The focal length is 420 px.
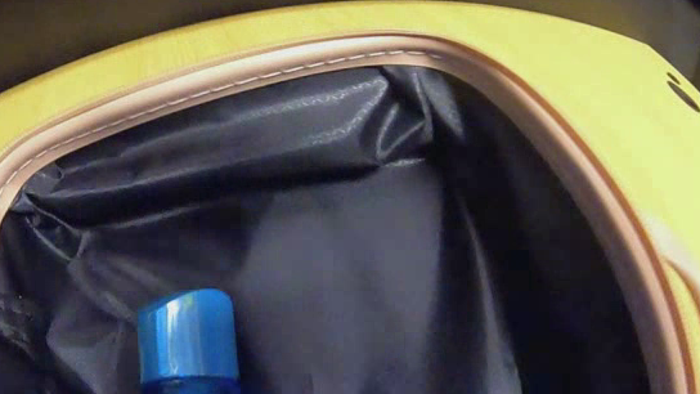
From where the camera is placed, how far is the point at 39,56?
0.629ft

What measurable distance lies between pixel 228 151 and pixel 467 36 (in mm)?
263

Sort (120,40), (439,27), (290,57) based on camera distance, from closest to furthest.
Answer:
(290,57), (120,40), (439,27)

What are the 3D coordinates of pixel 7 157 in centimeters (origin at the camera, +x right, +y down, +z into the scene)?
(-13.9, -3.0, 13.4)

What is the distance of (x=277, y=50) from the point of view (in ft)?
0.593

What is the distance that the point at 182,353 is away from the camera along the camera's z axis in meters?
0.109

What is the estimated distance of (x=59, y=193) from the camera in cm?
14.3

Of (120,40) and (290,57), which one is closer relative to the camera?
(290,57)

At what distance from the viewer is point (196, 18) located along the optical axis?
0.776 ft

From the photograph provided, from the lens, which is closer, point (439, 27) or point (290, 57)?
point (290, 57)

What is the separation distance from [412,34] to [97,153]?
171 mm

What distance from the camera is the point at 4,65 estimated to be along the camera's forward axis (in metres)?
0.180

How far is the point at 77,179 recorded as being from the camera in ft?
0.484

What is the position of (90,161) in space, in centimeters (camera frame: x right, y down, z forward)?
(-10.6, -2.3, 15.3)

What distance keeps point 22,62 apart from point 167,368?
22.7 cm

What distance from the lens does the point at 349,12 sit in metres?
0.290

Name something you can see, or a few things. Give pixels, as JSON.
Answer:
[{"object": "open suitcase", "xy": [354, 327]}]
